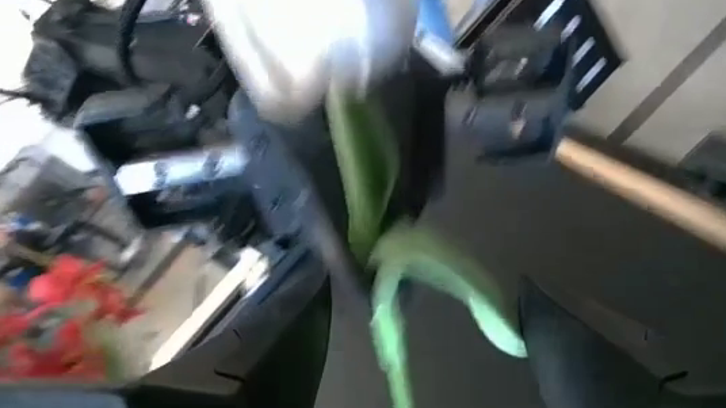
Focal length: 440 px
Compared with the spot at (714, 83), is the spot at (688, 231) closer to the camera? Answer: yes
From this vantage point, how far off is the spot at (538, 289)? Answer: about 0.092 metres
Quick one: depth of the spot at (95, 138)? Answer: about 0.146 metres
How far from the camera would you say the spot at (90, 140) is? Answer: about 0.146 metres
